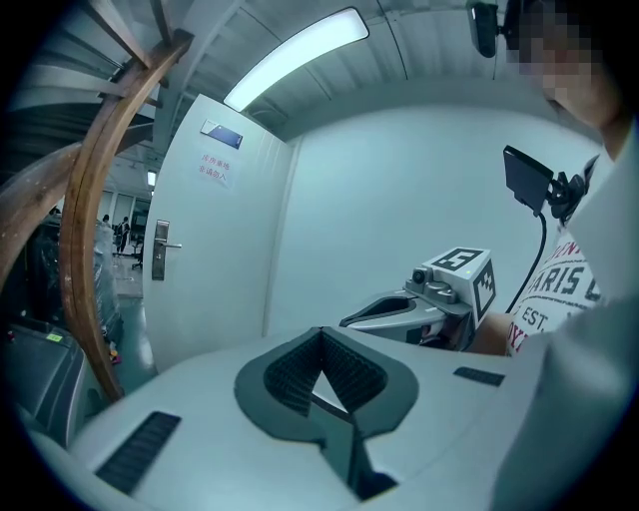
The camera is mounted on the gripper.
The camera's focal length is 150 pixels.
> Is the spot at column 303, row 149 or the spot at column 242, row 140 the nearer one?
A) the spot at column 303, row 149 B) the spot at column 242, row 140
B
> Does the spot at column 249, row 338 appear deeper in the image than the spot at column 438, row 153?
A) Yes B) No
A
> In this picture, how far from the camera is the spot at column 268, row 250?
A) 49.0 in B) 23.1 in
A
